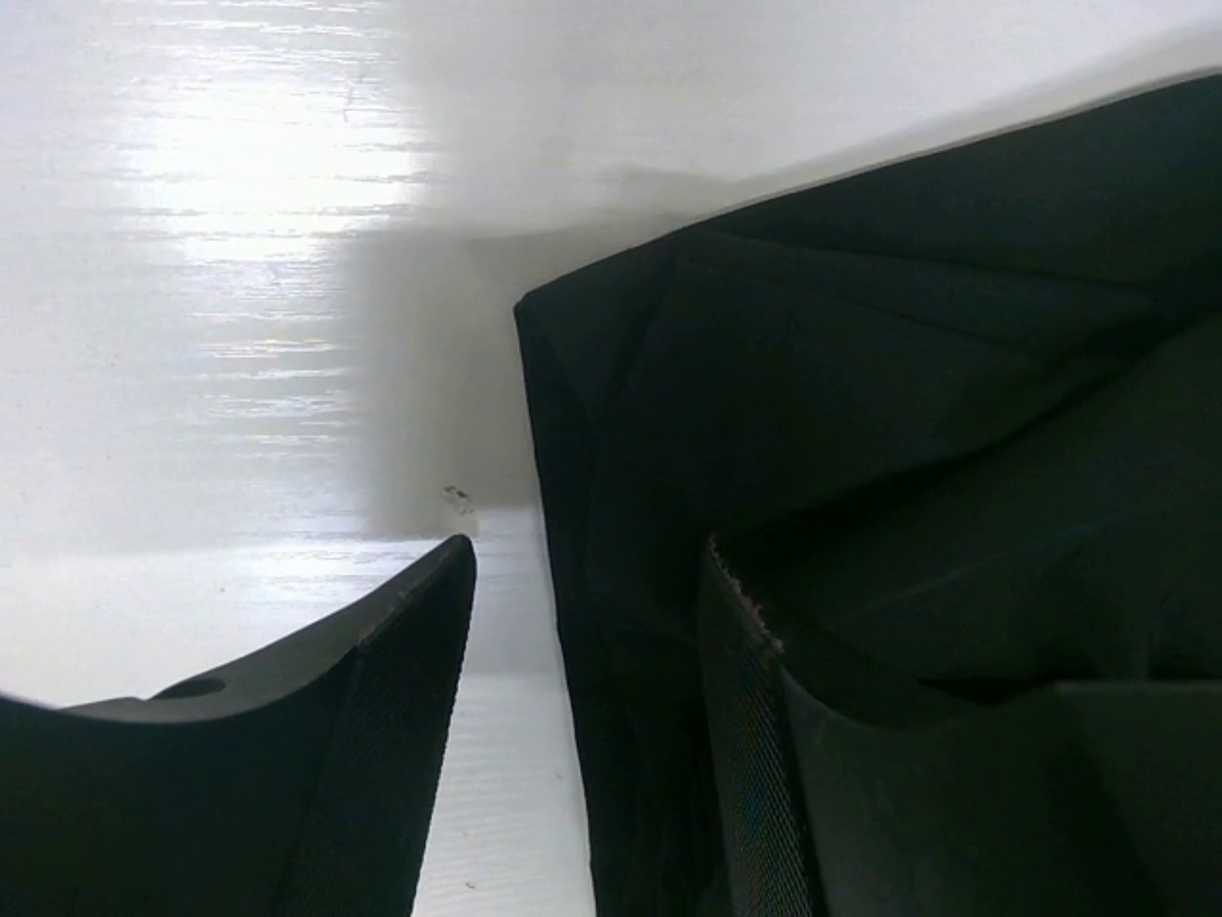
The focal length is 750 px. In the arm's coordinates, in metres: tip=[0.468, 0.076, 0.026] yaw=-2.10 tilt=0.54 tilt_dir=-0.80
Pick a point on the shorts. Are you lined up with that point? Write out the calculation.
Shorts: pixel (860, 402)
Going straight down, the gripper lands at: (574, 526)
Error right in the picture ≈ 0.059 m
Error up in the picture ≈ 0.026 m
Picture right, in the arm's axes = (cos(yaw), sin(yaw)) = (cos(-2.10), sin(-2.10)) = (-0.505, -0.863)
Picture up, in the arm's axes = (-sin(yaw), cos(yaw)) = (0.863, -0.505)
Move = error right × picture right + error up × picture up = 0.059 × (-0.505, -0.863) + 0.026 × (0.863, -0.505) = (-0.007, -0.064) m
New position = tip + move = (0.468, 0.076) + (-0.007, -0.064) = (0.461, 0.012) m
Length of the move = √((-0.007)² + (-0.064)²) = 0.064 m
Lined up (within 0.02 m)? 0.064 ≥ 0.02, so no
